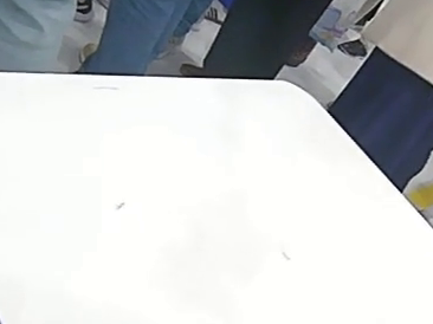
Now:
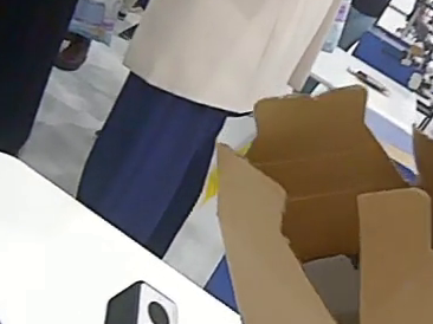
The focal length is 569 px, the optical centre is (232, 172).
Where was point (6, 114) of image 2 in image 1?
hidden
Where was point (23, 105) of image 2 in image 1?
hidden
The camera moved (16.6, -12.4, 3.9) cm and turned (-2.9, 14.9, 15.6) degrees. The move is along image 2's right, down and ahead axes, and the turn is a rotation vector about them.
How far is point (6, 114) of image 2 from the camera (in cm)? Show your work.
Match in image 1: hidden, so can't triangulate
Estimated depth ≈ 177.4 cm
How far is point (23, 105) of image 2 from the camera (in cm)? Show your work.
Match in image 1: hidden, so can't triangulate
Estimated depth ≈ 179.0 cm
